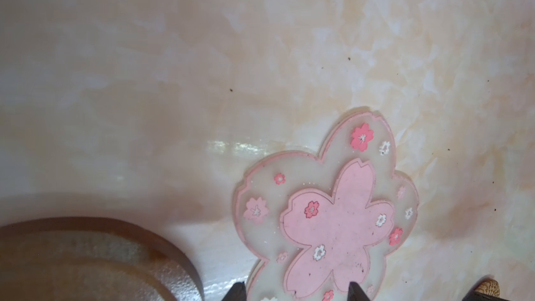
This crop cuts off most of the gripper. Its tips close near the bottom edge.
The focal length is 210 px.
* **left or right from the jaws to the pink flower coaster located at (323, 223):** right
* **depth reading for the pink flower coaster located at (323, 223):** 14.3 centimetres
